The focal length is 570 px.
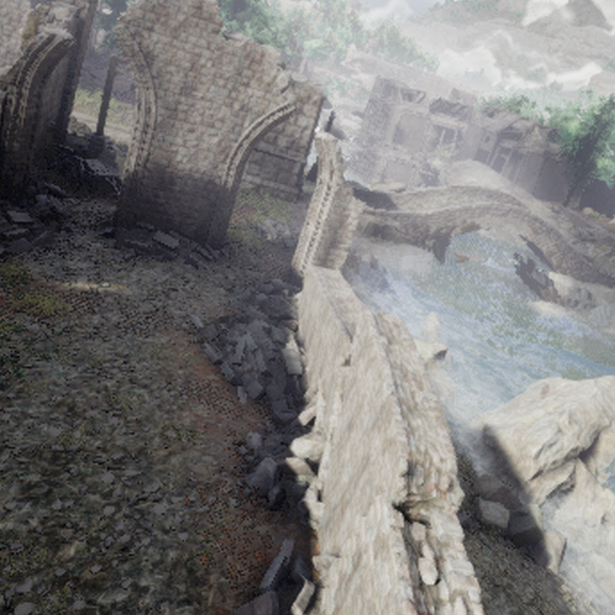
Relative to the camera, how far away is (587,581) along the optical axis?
12.6 metres

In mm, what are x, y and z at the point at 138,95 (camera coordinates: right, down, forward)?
(-4990, -6415, 17406)

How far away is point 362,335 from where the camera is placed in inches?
418

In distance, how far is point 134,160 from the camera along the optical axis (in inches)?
713

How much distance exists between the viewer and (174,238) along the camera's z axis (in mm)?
18799

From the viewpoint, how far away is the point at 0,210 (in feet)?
56.5

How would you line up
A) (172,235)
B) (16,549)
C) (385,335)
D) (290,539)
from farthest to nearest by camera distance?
(172,235) > (385,335) > (290,539) > (16,549)

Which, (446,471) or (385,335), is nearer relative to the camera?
(446,471)

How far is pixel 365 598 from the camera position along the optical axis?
6488 mm

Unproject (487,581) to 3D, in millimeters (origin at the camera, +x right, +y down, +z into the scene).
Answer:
(3210, 4732, 10496)

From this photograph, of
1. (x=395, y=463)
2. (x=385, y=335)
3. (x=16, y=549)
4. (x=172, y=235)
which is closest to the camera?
(x=395, y=463)

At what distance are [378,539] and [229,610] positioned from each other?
8.95 feet

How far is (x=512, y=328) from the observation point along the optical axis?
97.0ft

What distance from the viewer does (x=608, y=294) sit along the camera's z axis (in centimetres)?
3478

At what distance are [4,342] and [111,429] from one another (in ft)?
10.8

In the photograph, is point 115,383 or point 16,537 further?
point 115,383

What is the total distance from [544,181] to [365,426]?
63.9m

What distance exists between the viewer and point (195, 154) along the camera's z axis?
18.3 meters

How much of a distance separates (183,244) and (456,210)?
64.5ft

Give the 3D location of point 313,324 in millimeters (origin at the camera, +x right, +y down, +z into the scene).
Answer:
(225, 348, 14607)

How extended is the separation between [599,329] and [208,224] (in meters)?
23.9

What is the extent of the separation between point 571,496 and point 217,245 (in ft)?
43.2

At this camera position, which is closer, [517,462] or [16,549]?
[16,549]
